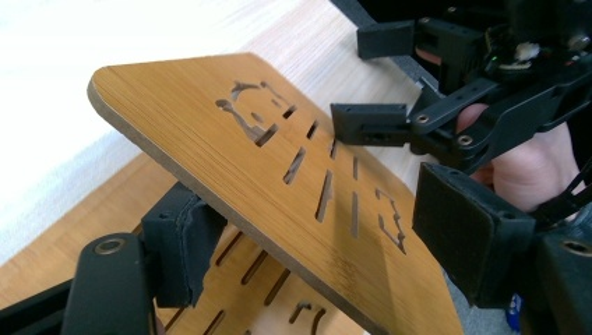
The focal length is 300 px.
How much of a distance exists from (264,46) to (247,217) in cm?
16.2

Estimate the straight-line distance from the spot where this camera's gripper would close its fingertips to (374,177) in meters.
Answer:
0.074

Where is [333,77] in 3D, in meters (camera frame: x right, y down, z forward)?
(0.027, -0.066, 0.222)

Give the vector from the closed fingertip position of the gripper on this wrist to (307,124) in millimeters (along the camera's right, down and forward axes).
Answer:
(-3, -31, 54)

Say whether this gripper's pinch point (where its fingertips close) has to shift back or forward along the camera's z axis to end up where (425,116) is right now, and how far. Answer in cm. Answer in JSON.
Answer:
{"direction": "forward", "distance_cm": 3.0}

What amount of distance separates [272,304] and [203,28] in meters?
0.167

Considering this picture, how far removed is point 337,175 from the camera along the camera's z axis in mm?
140

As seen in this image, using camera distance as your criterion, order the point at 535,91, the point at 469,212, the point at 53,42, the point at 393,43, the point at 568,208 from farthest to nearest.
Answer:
the point at 393,43 > the point at 568,208 > the point at 53,42 > the point at 535,91 > the point at 469,212

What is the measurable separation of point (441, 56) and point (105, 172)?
0.700 ft

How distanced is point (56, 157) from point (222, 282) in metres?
0.096

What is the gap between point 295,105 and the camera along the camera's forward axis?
0.178m

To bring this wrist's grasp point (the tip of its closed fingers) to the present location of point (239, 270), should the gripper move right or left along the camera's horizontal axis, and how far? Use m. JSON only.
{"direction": "left", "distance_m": 0.037}

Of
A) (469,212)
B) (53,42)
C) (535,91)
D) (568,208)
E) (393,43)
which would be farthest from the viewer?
(393,43)

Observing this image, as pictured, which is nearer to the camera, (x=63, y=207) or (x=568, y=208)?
(x=63, y=207)

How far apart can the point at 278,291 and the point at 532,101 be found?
0.470ft

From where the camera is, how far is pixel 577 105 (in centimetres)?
14.2

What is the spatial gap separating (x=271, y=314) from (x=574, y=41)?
18.6 centimetres

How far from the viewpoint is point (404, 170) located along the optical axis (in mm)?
216

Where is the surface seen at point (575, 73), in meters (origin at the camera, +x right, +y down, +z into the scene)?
(0.125, -0.042, 0.135)

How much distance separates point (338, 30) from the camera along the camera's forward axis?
240mm

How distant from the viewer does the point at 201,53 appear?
0.185 metres

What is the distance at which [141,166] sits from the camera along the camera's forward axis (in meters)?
0.145

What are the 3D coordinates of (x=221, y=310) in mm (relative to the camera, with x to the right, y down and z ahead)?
(-33, 64, 135)

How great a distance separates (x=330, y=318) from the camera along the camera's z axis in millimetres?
149

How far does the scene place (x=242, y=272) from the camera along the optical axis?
0.473ft

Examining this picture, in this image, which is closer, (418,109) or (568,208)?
(568,208)
